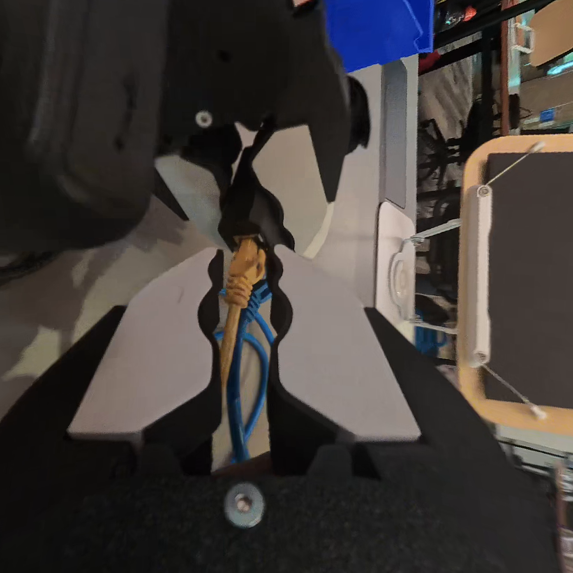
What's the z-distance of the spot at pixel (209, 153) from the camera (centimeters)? Approx. 13.9 centimeters.
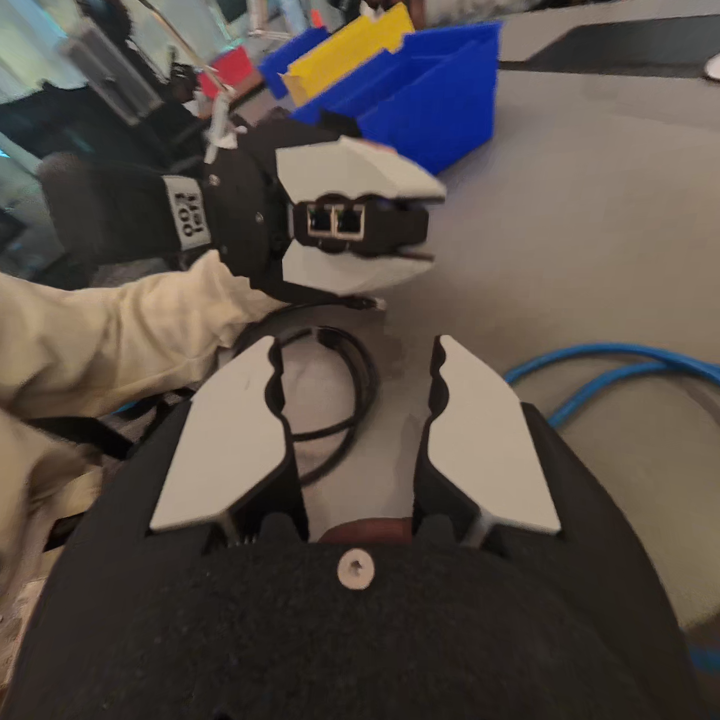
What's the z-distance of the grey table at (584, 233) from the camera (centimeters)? Approx. 25.3 centimeters.
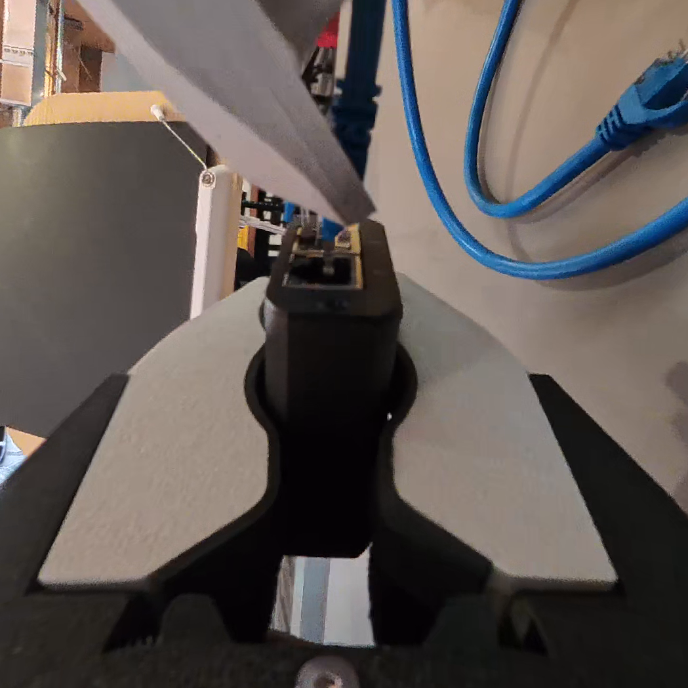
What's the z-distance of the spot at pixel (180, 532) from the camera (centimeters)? Approx. 6.8 centimeters.
